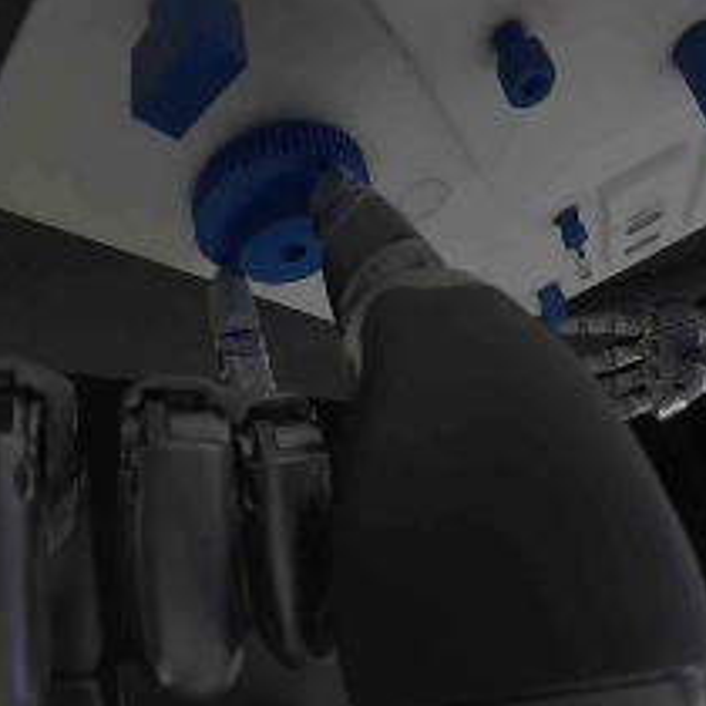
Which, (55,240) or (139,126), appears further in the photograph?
(55,240)

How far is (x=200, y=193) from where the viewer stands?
0.127 metres

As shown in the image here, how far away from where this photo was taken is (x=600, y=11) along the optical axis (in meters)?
0.094

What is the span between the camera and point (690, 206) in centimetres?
24.6

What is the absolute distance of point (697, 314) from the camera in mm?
378

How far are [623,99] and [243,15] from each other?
4.77 inches

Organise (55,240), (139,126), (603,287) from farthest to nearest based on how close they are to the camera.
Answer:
(603,287), (55,240), (139,126)

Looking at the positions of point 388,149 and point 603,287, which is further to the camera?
point 603,287

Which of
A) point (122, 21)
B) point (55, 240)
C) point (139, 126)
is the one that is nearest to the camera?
point (122, 21)

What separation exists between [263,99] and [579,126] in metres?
0.104

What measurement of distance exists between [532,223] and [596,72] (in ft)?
0.377

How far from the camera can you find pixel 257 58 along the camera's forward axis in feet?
0.337

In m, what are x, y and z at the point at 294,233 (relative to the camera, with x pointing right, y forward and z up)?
(-0.018, 0.134, 0.029)

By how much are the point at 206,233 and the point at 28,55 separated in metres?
0.067

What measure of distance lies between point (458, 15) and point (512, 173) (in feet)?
0.317

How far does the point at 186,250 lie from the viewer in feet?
0.534

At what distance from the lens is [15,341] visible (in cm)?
18.2

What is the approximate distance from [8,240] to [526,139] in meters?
0.182

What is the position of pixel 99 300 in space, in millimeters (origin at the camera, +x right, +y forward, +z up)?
(-112, 180, 18)

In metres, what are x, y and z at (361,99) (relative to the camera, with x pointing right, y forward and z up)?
(0.003, 0.124, 0.060)

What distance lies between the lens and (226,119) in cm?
11.7

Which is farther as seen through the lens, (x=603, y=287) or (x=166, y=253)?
(x=603, y=287)

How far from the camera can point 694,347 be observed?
36.2 cm
